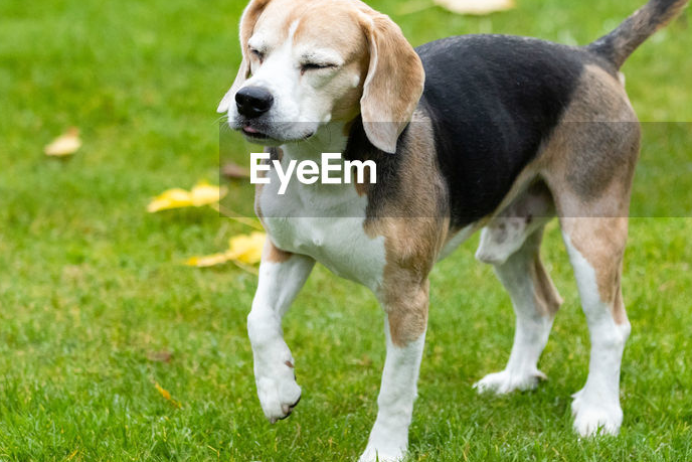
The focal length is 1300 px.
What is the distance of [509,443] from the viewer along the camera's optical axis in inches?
180

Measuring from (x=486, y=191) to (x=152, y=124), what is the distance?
3.54 metres

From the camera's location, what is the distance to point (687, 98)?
7.88 meters

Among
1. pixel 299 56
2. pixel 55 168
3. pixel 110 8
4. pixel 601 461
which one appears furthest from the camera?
pixel 110 8

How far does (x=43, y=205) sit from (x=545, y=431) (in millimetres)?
3125

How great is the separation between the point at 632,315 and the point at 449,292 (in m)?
0.84

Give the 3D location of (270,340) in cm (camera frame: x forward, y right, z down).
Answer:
(416, -24, 35)

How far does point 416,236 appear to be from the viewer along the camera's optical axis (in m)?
4.14

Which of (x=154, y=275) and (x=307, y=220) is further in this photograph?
(x=154, y=275)

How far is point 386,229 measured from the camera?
4.08 metres

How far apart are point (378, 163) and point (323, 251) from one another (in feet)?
1.07

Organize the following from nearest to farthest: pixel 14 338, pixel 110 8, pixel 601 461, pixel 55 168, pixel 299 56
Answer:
pixel 299 56
pixel 601 461
pixel 14 338
pixel 55 168
pixel 110 8

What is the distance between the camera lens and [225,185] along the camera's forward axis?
690 cm

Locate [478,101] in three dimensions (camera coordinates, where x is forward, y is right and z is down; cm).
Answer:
(441, 45, -44)

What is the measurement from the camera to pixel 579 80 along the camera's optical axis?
4.57 meters

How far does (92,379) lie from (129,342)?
0.39 m

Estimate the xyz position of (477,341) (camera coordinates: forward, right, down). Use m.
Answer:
(5.46, 0.55, 0.46)

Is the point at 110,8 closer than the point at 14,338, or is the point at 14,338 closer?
the point at 14,338

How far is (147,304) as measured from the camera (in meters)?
5.70

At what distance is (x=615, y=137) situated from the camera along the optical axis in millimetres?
4556

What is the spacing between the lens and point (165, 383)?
16.4 ft

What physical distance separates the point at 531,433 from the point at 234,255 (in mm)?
1903
